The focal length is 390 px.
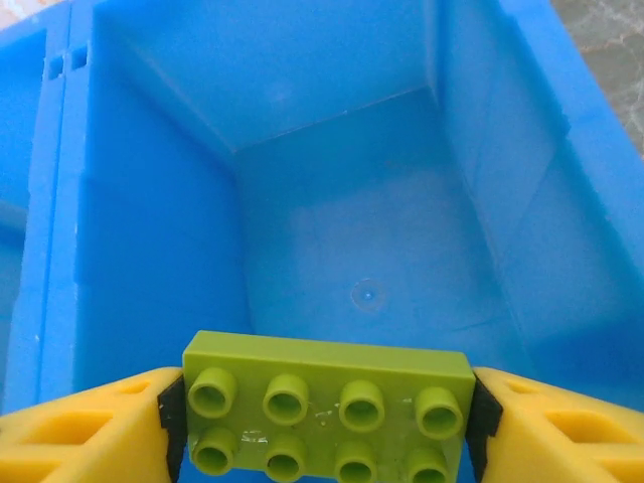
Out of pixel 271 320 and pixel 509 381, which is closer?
pixel 509 381

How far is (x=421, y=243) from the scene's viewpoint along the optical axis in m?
0.20

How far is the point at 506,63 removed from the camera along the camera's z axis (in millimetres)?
114

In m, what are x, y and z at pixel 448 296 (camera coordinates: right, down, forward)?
(0.058, 0.028, 0.186)

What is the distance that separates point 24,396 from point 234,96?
0.16 meters

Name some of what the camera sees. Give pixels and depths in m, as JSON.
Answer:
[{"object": "lime-green eight-stud lego", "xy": [327, 397], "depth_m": 0.087}]

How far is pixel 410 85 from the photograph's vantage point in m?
0.22

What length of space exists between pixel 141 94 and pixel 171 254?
71 mm

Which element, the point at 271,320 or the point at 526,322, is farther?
the point at 271,320

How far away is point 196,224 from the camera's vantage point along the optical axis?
0.593ft

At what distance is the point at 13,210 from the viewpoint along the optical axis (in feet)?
0.83

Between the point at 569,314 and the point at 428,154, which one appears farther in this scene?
the point at 428,154

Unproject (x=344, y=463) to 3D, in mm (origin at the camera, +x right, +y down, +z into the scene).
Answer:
(4, 49, 86)

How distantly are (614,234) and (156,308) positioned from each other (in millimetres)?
134

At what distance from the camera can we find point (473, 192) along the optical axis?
193mm

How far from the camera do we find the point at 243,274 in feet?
0.70

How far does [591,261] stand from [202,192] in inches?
6.44

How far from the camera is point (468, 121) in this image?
0.17 metres
